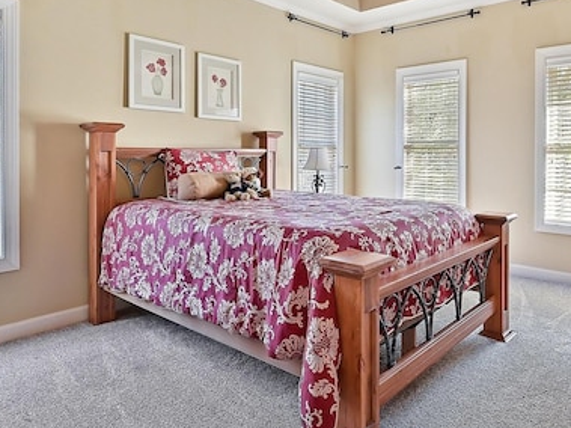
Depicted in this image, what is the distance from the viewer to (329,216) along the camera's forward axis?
255cm

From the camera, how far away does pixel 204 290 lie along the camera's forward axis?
2.54 m

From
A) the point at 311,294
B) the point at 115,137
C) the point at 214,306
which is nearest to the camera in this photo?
the point at 311,294

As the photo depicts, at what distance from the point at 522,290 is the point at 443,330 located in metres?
1.92

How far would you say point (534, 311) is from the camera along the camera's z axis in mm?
3365

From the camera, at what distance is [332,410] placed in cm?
177

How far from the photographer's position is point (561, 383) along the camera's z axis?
2.33 m

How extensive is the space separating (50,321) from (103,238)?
0.63 metres

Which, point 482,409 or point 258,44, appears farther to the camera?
point 258,44

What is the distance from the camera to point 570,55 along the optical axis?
3767 mm

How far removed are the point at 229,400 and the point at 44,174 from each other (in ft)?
6.77

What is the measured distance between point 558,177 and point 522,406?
8.62 ft

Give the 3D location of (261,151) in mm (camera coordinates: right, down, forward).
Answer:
(-212, -616, 4445)

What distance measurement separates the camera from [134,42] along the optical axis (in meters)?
3.67

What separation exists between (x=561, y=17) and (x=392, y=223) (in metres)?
3.14

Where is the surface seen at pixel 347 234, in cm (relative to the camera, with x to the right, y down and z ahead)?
(28, 8, 205)

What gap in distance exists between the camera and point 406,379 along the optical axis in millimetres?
2083

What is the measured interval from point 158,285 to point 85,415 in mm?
759

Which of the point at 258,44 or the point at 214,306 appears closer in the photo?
the point at 214,306

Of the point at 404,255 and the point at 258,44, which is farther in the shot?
the point at 258,44

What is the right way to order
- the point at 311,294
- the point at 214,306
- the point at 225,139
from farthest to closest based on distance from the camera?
the point at 225,139
the point at 214,306
the point at 311,294

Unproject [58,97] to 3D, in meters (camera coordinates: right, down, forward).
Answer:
(-1.57, -0.83, 3.37)

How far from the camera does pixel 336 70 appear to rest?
5.38m
